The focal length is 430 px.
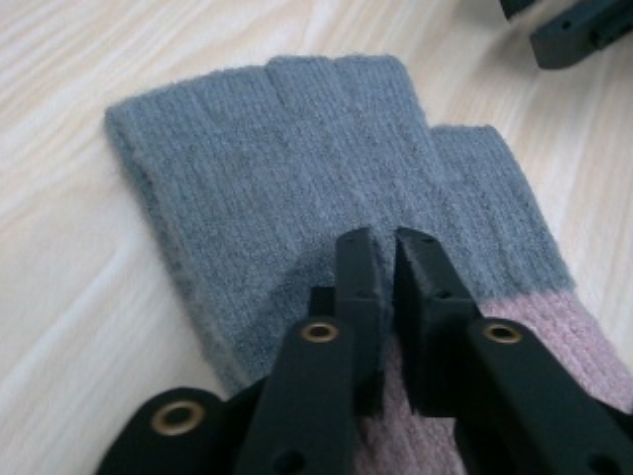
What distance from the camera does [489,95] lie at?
176 mm

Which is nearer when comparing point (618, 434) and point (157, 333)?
point (618, 434)

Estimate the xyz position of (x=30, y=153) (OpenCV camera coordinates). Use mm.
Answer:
(-88, -26, 138)

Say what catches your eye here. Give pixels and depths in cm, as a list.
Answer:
- glove [323, 189]: 12.9 cm

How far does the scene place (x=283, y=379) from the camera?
61 mm

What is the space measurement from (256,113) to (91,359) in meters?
0.09

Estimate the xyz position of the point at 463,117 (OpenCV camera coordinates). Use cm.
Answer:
(5.9, -4.8, 16.9)

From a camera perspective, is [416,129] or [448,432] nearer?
[448,432]

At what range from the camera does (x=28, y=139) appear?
0.14 meters

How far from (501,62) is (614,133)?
0.190 ft

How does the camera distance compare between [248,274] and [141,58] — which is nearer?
[248,274]

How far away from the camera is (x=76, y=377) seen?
0.12 meters

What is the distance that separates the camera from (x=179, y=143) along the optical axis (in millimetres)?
128

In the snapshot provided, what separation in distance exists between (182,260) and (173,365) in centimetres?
2.8

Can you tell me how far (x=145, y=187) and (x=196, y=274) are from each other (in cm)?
4.2

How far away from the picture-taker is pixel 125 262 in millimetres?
128

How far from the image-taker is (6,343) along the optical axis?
11.6 cm

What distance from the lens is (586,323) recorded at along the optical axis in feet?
0.40
